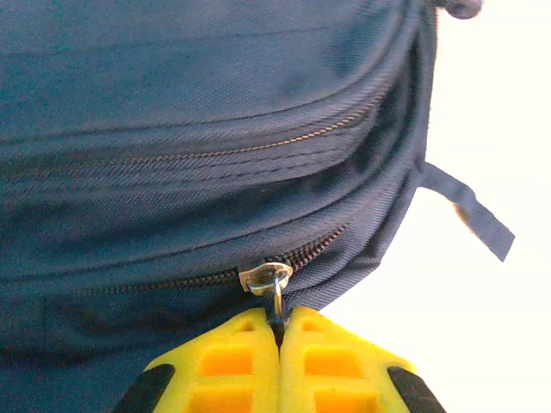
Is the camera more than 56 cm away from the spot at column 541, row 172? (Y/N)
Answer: N.
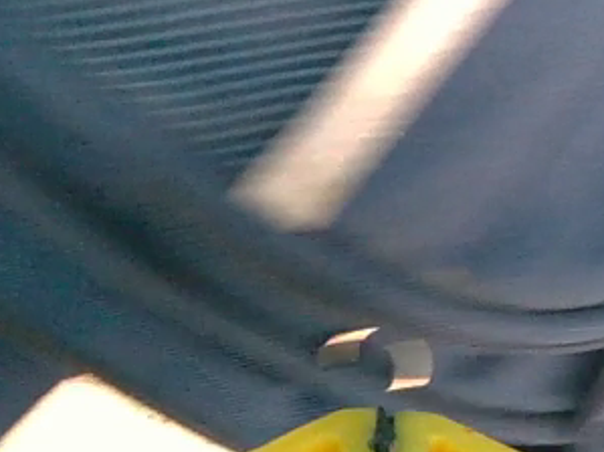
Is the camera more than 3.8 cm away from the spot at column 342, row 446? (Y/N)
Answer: Y.
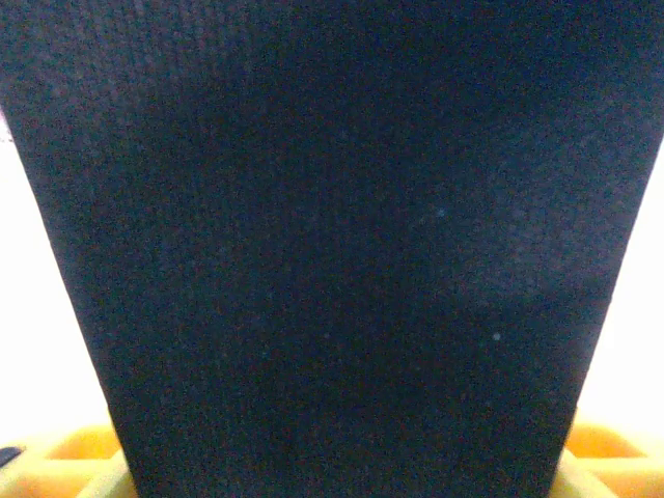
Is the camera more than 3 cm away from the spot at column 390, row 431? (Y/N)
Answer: Y.
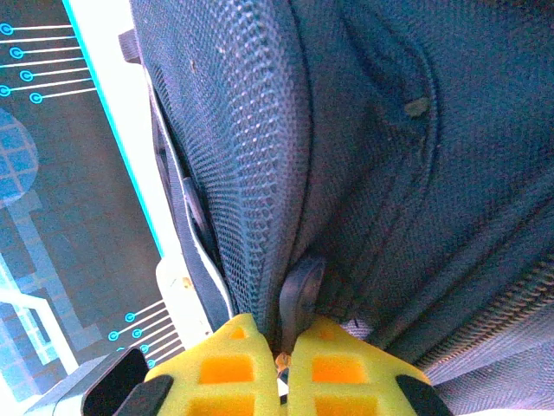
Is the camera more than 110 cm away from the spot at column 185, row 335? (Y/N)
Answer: N.
